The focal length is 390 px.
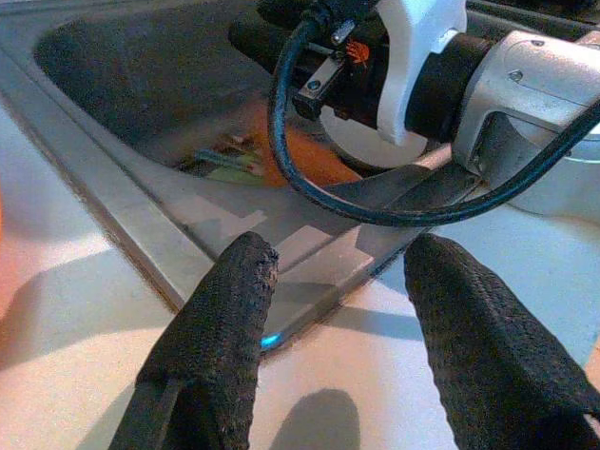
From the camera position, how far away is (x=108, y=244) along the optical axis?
0.154 metres

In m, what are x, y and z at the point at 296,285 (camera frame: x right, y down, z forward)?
(-0.002, 0.022, 0.136)

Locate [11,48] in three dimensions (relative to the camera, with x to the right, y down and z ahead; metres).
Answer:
(-0.216, -0.133, 0.288)

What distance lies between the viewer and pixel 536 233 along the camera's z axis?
0.588ft

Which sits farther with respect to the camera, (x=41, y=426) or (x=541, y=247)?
(x=541, y=247)

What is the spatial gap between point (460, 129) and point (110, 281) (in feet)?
0.489

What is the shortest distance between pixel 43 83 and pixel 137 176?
136 millimetres

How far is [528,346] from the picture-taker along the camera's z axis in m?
0.061

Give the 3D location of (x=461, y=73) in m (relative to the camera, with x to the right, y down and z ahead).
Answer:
(0.061, -0.057, 0.144)

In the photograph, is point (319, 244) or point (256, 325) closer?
point (256, 325)

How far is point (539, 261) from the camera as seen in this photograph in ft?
0.549

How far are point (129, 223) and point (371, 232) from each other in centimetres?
9.8

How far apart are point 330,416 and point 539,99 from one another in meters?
0.127

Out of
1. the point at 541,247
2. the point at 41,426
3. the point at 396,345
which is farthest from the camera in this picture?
the point at 541,247

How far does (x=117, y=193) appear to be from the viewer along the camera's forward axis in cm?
16.8

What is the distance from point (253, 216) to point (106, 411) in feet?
0.279

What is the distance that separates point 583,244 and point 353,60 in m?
0.135

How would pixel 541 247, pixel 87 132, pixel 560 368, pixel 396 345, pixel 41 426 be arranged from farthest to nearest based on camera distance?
pixel 87 132, pixel 541 247, pixel 396 345, pixel 41 426, pixel 560 368

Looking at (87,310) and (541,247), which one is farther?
(541,247)

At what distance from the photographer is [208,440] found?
0.198 feet

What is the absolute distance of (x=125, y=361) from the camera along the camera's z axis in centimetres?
12.2

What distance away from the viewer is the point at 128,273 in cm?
14.4

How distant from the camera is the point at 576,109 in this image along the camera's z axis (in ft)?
0.419
